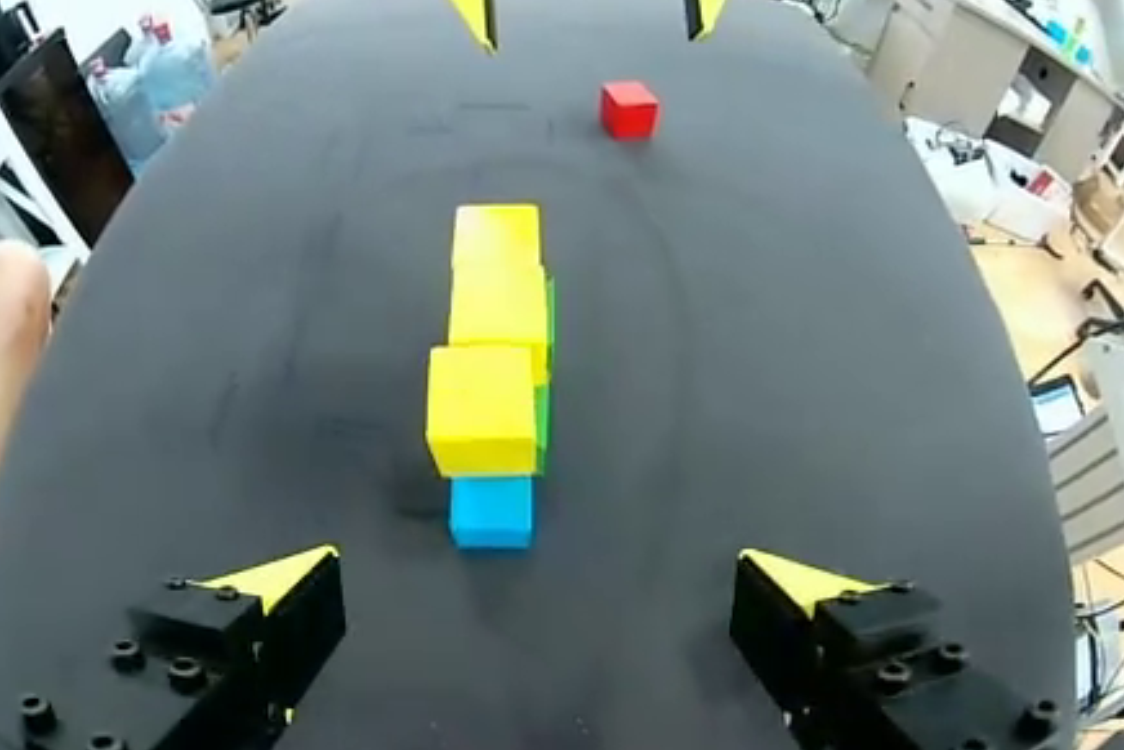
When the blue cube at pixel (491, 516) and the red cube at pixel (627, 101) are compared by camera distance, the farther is the red cube.
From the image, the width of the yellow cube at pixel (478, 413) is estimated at 3cm.
